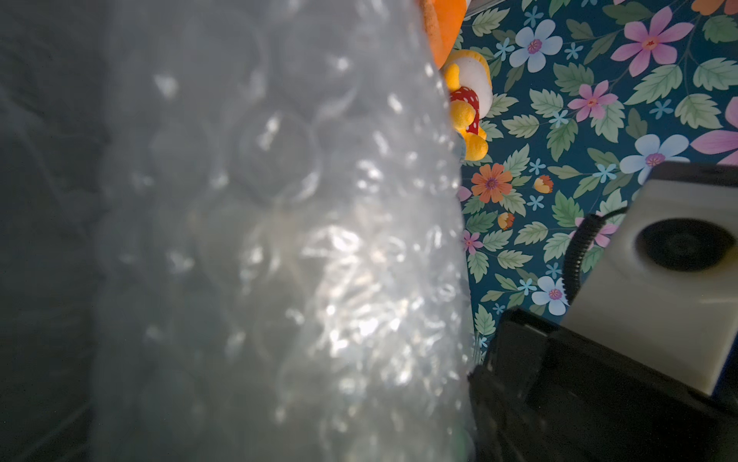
the point at (465, 229) z-depth ... 0.61 metres
which farther the point at (621, 357) vs the point at (559, 97) ... the point at (559, 97)
viewer distance to the point at (592, 210) ... 0.49 metres
